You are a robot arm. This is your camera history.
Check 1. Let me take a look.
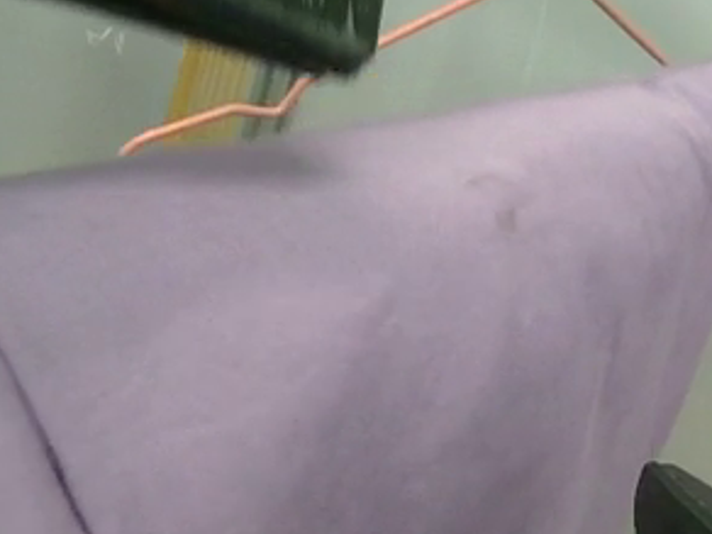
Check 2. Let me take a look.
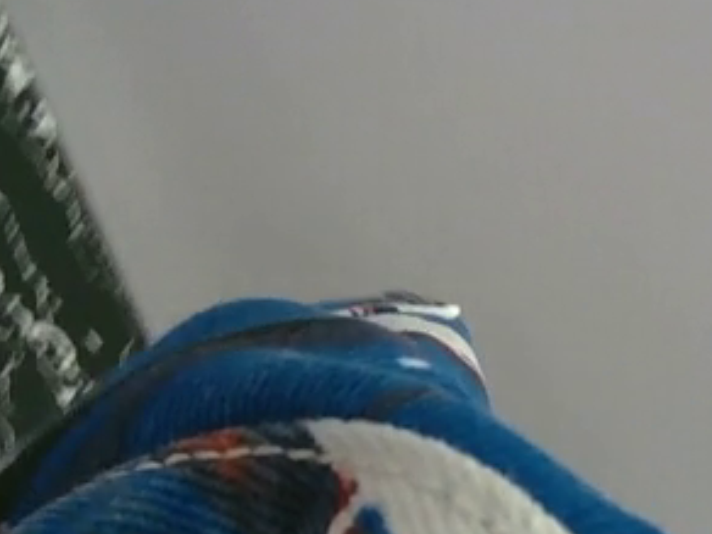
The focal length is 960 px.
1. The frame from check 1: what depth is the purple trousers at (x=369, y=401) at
11.4 centimeters
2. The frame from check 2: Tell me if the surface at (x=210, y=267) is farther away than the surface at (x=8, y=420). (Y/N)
Y
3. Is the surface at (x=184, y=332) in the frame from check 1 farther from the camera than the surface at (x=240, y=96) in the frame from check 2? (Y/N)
N
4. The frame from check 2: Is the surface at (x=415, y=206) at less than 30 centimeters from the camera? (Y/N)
N
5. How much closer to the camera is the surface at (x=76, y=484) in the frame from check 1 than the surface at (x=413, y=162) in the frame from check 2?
39.6 centimeters
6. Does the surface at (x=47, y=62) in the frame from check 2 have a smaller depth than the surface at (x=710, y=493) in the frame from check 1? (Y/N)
N
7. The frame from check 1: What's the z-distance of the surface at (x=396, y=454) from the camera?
11.9 centimeters
